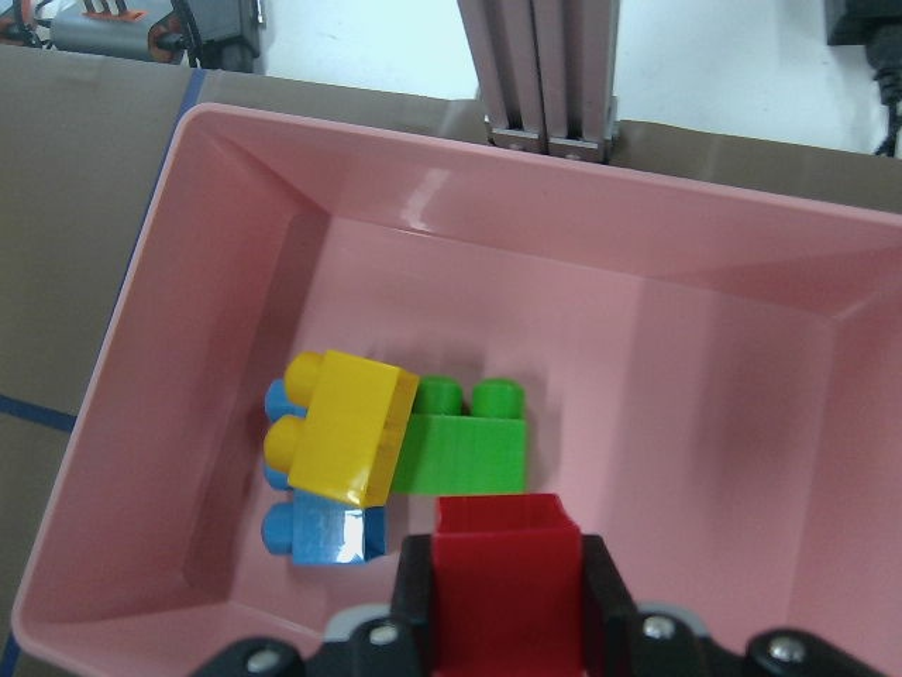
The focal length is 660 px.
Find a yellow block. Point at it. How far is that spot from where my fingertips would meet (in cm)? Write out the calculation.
Where the fingertips would meet: at (502, 574), depth ≈ 16.0 cm
Yellow block: at (336, 454), depth ≈ 28.6 cm
Ahead = object depth - fingertip depth = 28.6 - 16.0 = 12.6 cm
Right of the fingertips ≈ -6.3 cm
Down from the fingertips ≈ -0.7 cm
Straight-line distance = √(ahead² + right² + down²) = √(12.6² + (-6.3)² + (-0.7)²) = 14.1 cm
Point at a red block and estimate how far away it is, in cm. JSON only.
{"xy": [505, 550], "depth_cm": 14.0}
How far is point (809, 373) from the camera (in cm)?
31.9
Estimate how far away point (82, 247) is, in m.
0.42
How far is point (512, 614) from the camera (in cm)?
13.9
